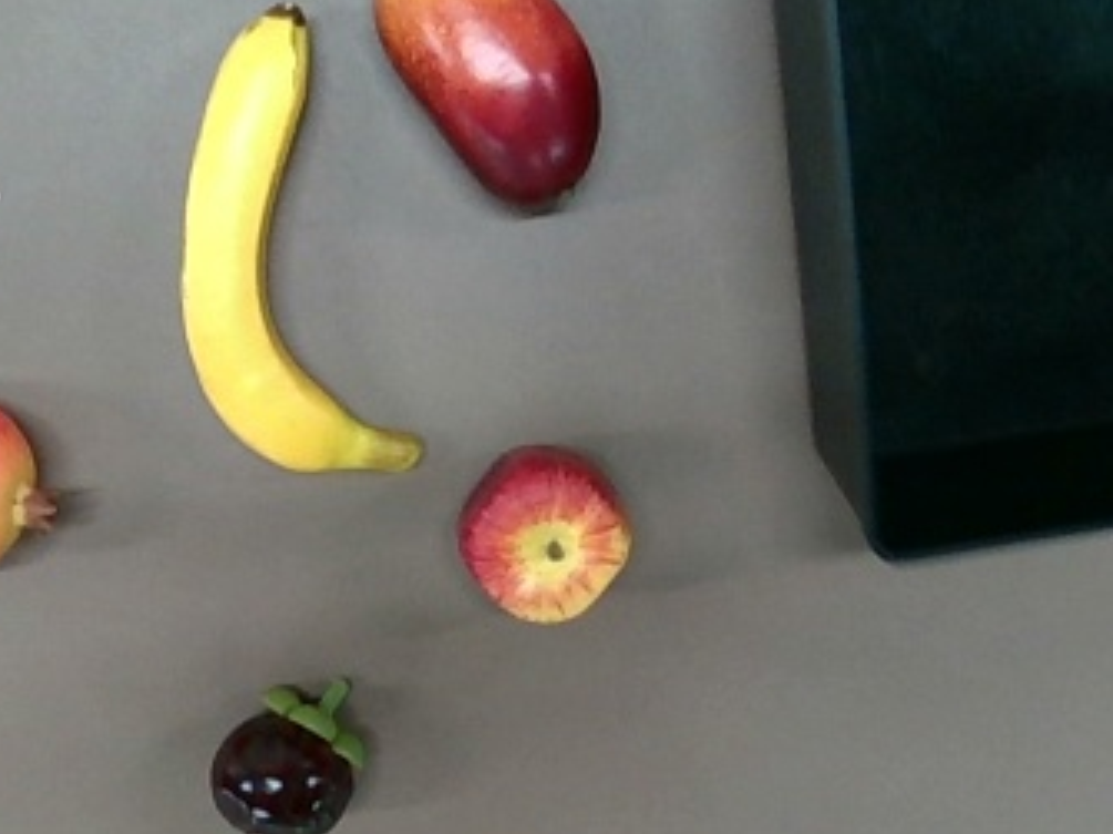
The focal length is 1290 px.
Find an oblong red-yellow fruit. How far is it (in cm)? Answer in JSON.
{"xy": [483, 41], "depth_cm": 46.8}
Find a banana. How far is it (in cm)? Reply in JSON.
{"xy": [270, 403], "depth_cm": 52.3}
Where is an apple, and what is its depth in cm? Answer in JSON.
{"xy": [543, 523], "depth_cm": 50.3}
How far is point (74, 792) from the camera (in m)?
0.598
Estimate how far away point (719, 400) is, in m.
0.551
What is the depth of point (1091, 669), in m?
0.581
